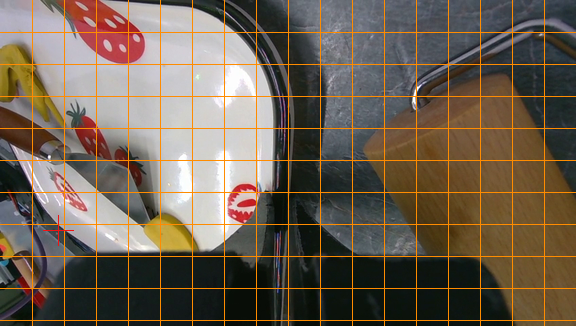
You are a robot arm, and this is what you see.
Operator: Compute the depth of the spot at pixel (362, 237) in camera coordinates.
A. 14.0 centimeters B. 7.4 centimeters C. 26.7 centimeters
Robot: A. 14.0 centimeters
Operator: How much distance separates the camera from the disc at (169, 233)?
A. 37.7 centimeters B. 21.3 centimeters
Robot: B. 21.3 centimeters
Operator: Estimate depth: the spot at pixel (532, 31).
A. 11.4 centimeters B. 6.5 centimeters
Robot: B. 6.5 centimeters
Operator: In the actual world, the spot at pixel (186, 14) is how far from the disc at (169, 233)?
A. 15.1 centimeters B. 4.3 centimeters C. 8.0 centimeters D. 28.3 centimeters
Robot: A. 15.1 centimeters
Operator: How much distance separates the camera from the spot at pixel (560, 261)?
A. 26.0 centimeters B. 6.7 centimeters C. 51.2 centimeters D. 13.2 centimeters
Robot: B. 6.7 centimeters
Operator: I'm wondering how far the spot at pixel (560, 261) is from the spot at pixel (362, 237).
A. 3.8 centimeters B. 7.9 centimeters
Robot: B. 7.9 centimeters
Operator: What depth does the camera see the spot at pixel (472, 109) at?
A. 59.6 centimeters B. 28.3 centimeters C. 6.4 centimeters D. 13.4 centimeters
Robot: C. 6.4 centimeters
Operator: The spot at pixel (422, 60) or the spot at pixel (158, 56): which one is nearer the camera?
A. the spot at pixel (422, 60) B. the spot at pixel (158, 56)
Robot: A. the spot at pixel (422, 60)
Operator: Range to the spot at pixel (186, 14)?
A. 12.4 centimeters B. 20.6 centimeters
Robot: A. 12.4 centimeters
